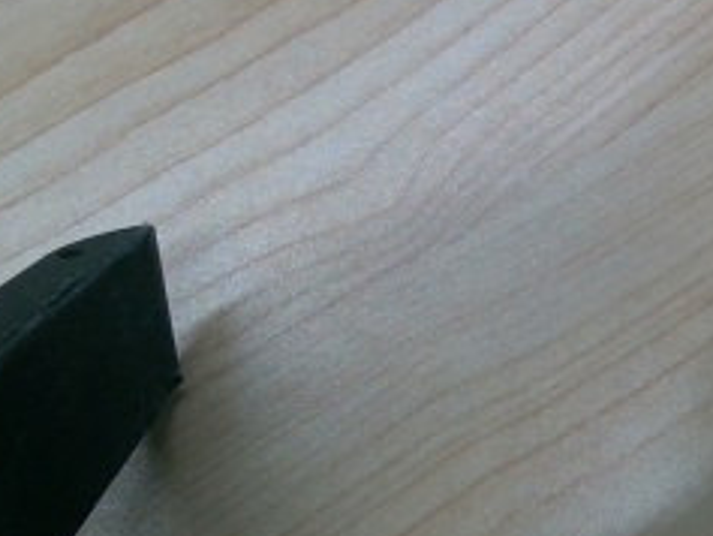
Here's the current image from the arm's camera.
(1) Using depth, how far is pixel 100,79 from pixel 413,173? (Unit: centimetres) Round it. Write numbers in words.
Solution: Six centimetres.
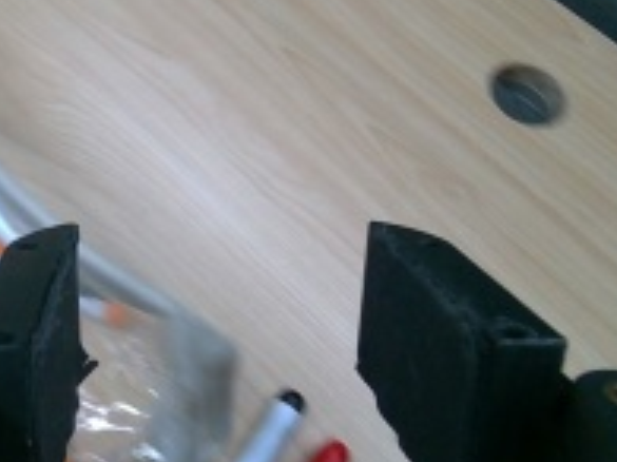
(2) Using depth, how far is pixel 574,444 from pixel 526,115? (Unit: centimetres) Round it. Write numbers in words.
Solution: Forty-two centimetres.
